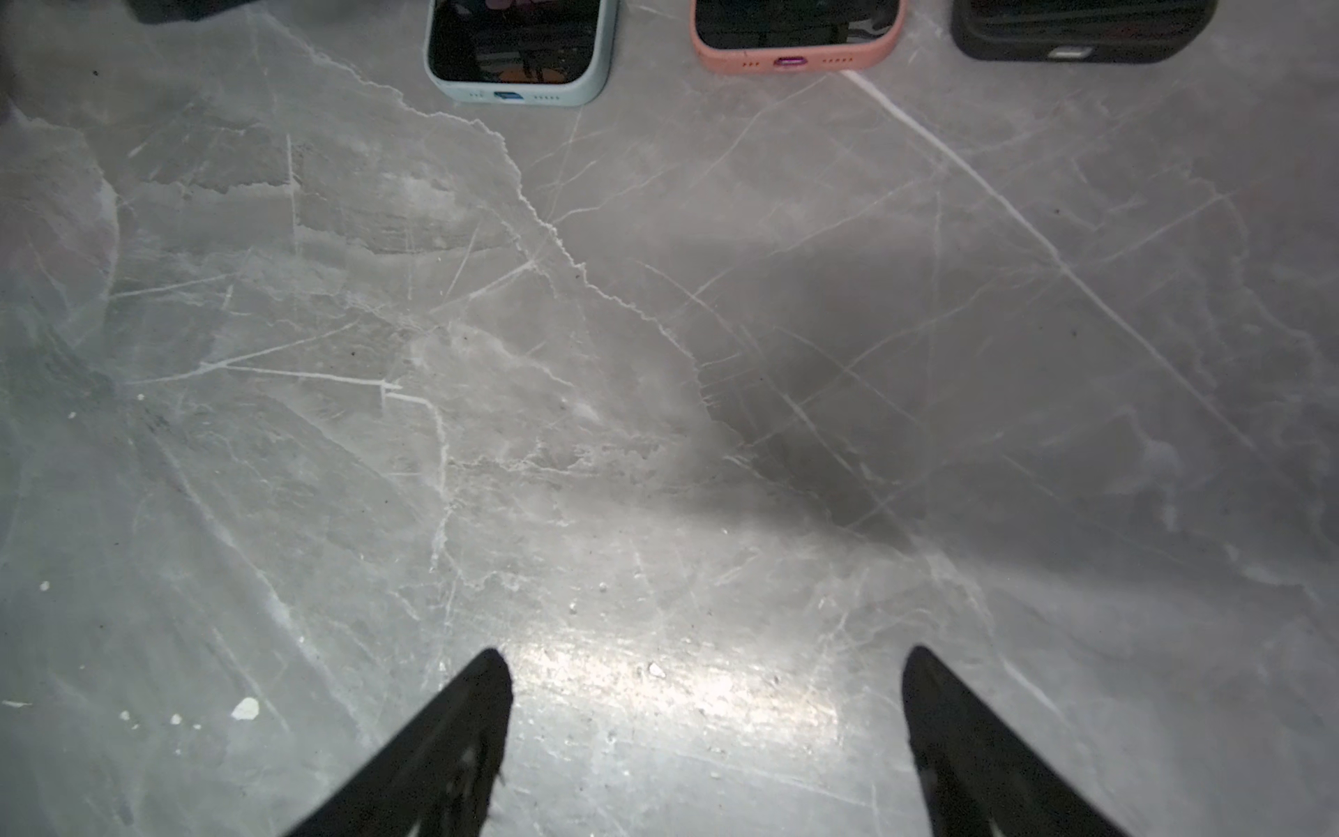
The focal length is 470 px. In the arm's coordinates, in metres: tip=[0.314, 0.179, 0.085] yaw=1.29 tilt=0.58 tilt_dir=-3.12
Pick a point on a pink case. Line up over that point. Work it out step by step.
Pink case: pixel (853, 56)
Spot straight below the gripper: (732, 576)
Error right in the image ≈ 0.043 m
Error up in the image ≈ 0.165 m
Image right, in the arm's axes = (cos(yaw), sin(yaw)) = (cos(1.29), sin(1.29)) = (0.277, 0.961)
Image up, in the arm's axes = (-sin(yaw), cos(yaw)) = (-0.961, 0.277)
Move = error right · image right + error up · image up = 0.043 · (0.277, 0.961) + 0.165 · (-0.961, 0.277) = (-0.147, 0.087) m
Target = tip + move = (0.314, 0.179) + (-0.147, 0.087) = (0.167, 0.266) m
Distance to move = √((-0.147)² + 0.087²) = 0.171 m
Lined up before the move (within 0.02 m)? 0.171 ≥ 0.02, so no
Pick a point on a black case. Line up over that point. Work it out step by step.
Black case: pixel (1011, 30)
Spot straight below the gripper: (732, 576)
Error right in the image ≈ 0.091 m
Error up in the image ≈ 0.166 m
Image right, in the arm's axes = (cos(yaw), sin(yaw)) = (cos(1.29), sin(1.29)) = (0.277, 0.961)
Image up, in the arm's axes = (-sin(yaw), cos(yaw)) = (-0.961, 0.277)
Move = error right · image right + error up · image up = 0.091 · (0.277, 0.961) + 0.166 · (-0.961, 0.277) = (-0.134, 0.133) m
Target = tip + move = (0.314, 0.179) + (-0.134, 0.133) = (0.180, 0.312) m
Distance to move = √((-0.134)² + 0.133²) = 0.189 m
Lined up before the move (within 0.02 m)? 0.189 ≥ 0.02, so no
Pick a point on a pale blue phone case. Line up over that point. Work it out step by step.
Pale blue phone case: pixel (569, 94)
Spot straight below the gripper: (732, 576)
Error right in the image ≈ -0.059 m
Error up in the image ≈ 0.165 m
Image right, in the arm's axes = (cos(yaw), sin(yaw)) = (cos(1.29), sin(1.29)) = (0.277, 0.961)
Image up, in the arm's axes = (-sin(yaw), cos(yaw)) = (-0.961, 0.277)
Move = error right · image right + error up · image up = -0.059 · (0.277, 0.961) + 0.165 · (-0.961, 0.277) = (-0.175, -0.011) m
Target = tip + move = (0.314, 0.179) + (-0.175, -0.011) = (0.139, 0.168) m
Distance to move = √((-0.175)² + (-0.011)²) = 0.175 m
Lined up before the move (within 0.02 m)? 0.175 ≥ 0.02, so no
